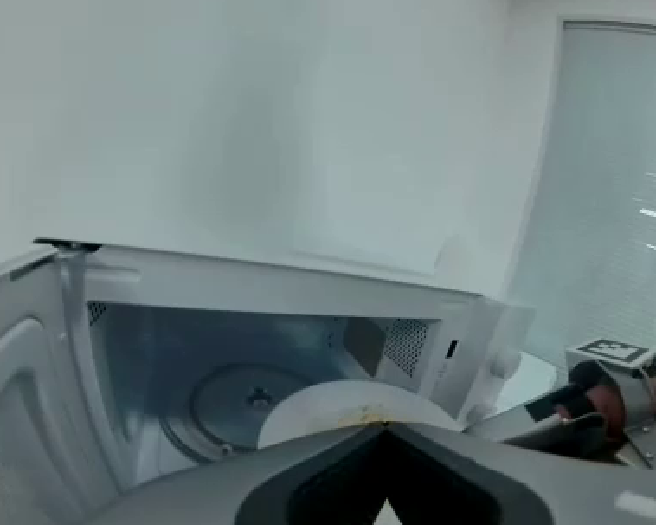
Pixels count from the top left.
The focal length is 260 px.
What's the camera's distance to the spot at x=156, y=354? The spot at x=156, y=354 sits about 35.3 centimeters away.
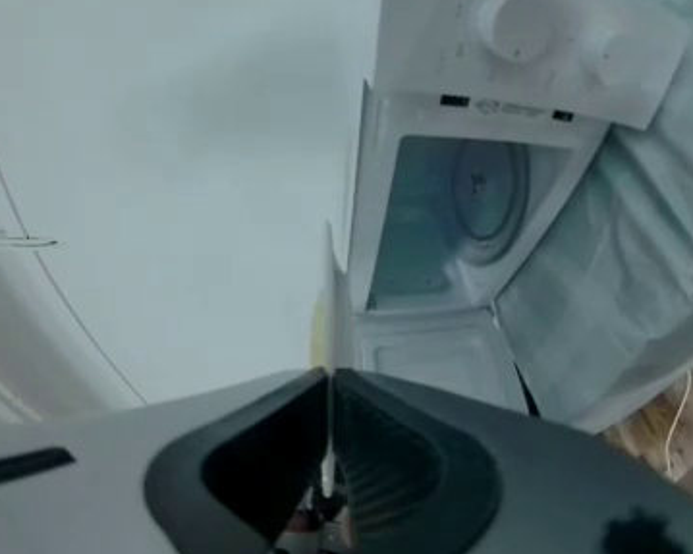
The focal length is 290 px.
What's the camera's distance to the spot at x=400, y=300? The spot at x=400, y=300 sits about 44.4 centimeters away.
